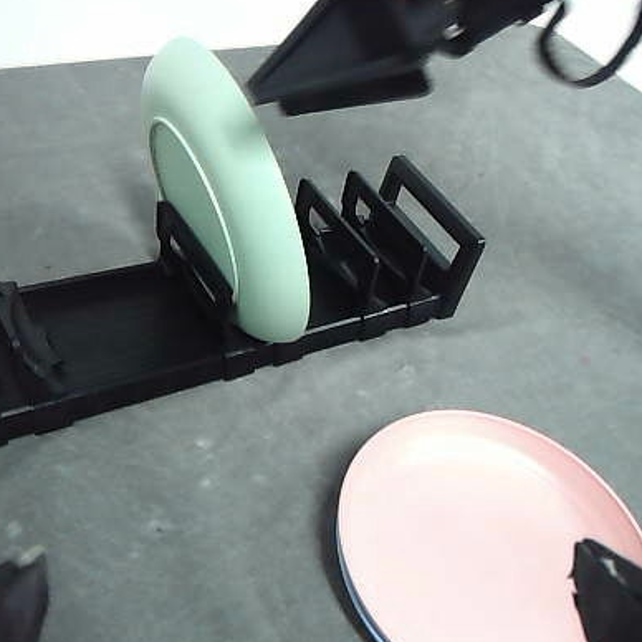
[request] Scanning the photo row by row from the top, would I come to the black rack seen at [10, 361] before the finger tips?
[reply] Yes.
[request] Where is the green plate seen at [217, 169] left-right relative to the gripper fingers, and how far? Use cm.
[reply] Left by 5.2 centimeters.
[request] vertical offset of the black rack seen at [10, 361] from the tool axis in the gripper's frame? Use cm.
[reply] Down by 8.3 centimeters.
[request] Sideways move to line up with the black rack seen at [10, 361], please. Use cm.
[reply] Left by 19.5 centimeters.
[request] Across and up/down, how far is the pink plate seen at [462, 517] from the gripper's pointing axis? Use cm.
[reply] Right by 9.6 centimeters / down by 17.9 centimeters.
